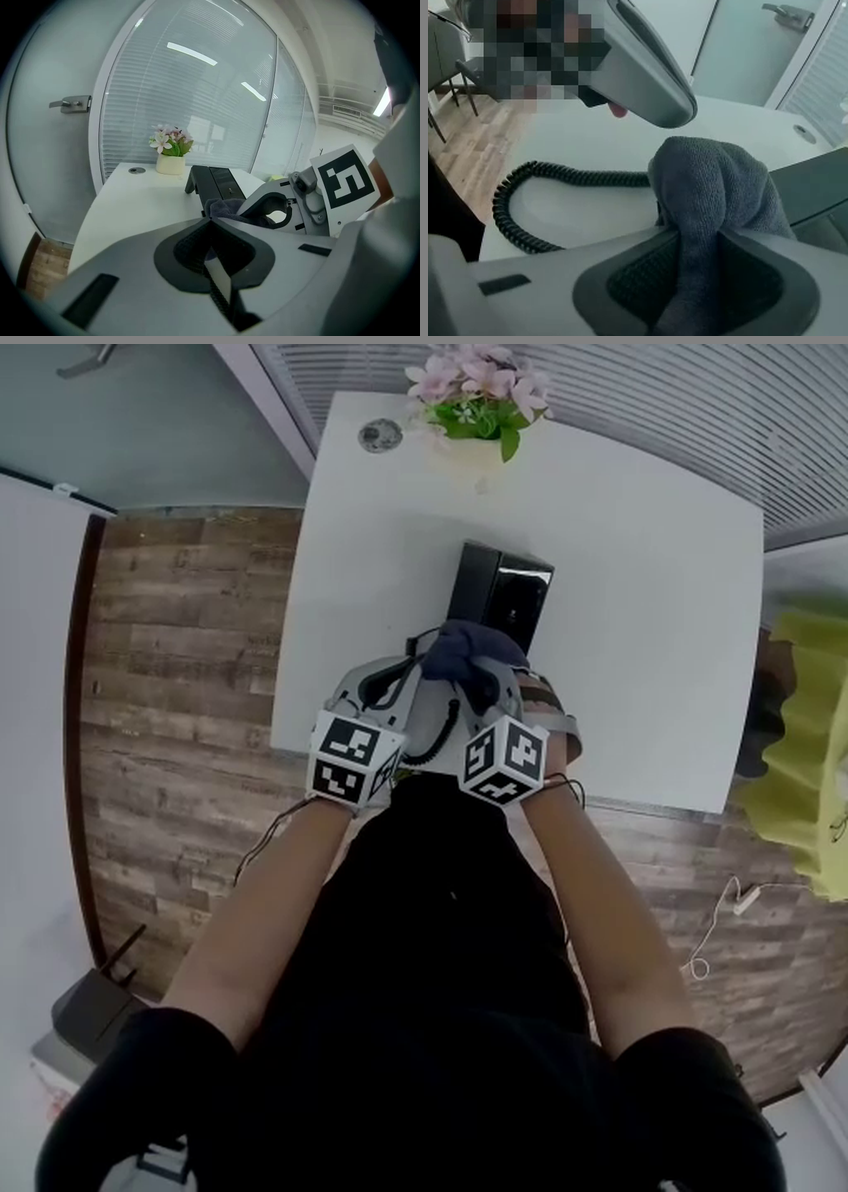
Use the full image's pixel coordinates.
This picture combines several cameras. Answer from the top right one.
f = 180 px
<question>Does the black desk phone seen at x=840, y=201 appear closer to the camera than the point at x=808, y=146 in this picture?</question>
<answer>yes</answer>
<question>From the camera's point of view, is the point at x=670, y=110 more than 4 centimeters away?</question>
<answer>yes</answer>
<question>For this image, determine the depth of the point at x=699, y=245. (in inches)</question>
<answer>about 3.9 inches</answer>
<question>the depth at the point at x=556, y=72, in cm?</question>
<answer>about 7.6 centimeters</answer>
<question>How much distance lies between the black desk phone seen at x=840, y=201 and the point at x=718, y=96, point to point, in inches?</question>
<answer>about 37.5 inches</answer>
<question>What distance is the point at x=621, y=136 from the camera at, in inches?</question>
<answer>about 8.4 inches</answer>
